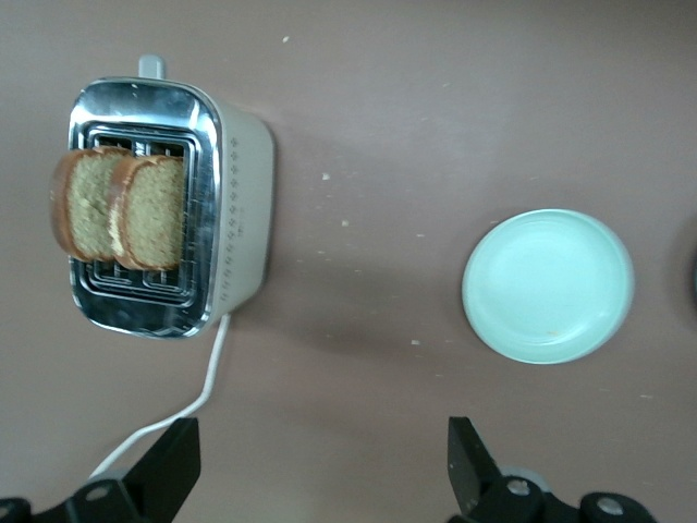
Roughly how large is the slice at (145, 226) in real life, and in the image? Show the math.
Real size: about 10.1 cm
Edge pixels: (144, 269), (148, 157)
Apparent size = sqrt((148 - 144)^2 + (269 - 157)^2) = 112 px
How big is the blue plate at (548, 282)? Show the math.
Real size: about 20.5 cm
Edge pixels: (463, 286), (633, 286)
Apparent size = 633 - 463 = 170 px
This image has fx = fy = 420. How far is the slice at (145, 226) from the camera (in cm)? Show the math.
Depth = focal length * real size / apparent size = 420 * 10.1 / 112 = 37.9 cm
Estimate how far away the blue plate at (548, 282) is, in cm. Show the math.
Depth = focal length * real size / apparent size = 420 * 20.5 / 170 = 50.6 cm
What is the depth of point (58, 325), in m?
0.64
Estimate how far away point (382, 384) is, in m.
0.60
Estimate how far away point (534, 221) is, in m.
0.52
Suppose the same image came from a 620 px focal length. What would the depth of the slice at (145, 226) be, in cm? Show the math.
Depth = focal length * real size / apparent size = 620 * 10.1 / 112 = 55.9 cm
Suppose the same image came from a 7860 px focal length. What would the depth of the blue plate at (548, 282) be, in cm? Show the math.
Depth = focal length * real size / apparent size = 7860 * 20.5 / 170 = 947.8 cm
